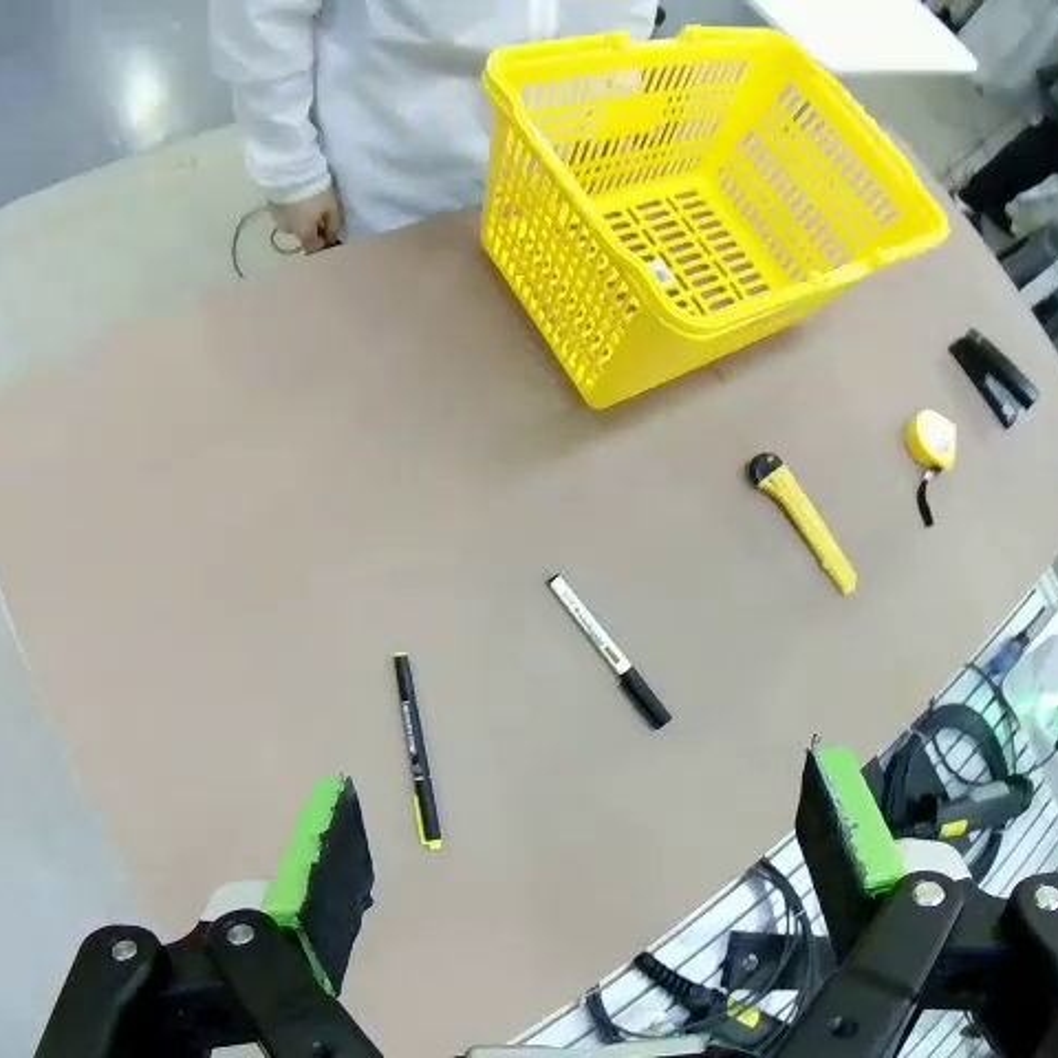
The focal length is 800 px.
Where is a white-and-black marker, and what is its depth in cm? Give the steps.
Pixel: (629, 677)
Edges: (552, 576), (663, 724)
Size in pixels = sqrt((663 - 552)^2 + (724 - 576)^2) = 185 px
Physical size: about 13.7 cm
Distance = focal length * physical size / size in pixels = 800 * 13.7 / 185 = 59.2 cm
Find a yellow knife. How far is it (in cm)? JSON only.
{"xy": [772, 474], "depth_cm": 66.3}
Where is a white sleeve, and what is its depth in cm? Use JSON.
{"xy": [263, 38], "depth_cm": 62.5}
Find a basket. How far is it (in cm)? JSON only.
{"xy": [688, 188], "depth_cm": 75.6}
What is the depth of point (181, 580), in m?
0.513
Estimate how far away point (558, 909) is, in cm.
51.4
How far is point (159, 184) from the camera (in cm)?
158.9
